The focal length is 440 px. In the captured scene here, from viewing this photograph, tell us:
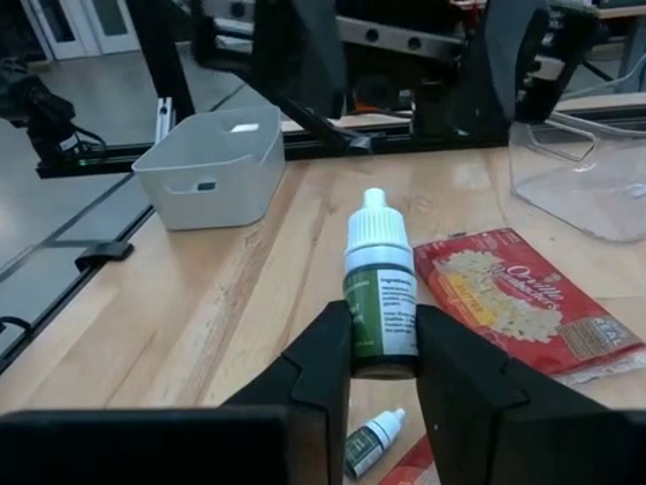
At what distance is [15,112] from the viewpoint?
0.660m

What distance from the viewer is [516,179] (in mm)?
471

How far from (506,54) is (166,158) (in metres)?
0.456

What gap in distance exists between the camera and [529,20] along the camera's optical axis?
0.175 meters

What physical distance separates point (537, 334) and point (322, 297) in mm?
171

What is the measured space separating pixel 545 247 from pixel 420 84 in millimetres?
242

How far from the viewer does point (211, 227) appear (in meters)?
0.505

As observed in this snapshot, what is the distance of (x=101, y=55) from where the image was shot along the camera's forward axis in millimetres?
5556

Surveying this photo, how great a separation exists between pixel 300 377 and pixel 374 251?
49mm

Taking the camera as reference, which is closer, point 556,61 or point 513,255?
point 556,61

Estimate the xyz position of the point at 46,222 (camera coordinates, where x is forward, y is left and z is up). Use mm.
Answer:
(2665, 1672, 118)

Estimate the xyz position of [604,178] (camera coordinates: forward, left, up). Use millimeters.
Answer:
(405, -270, 61)

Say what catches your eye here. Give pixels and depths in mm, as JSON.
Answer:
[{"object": "small bottle", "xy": [381, 303], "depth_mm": 102}]

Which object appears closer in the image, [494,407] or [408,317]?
[494,407]

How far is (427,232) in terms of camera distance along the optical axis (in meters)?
0.435

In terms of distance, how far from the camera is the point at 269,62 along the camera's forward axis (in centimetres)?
18.7

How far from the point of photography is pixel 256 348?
0.337 meters

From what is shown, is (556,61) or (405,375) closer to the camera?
(405,375)
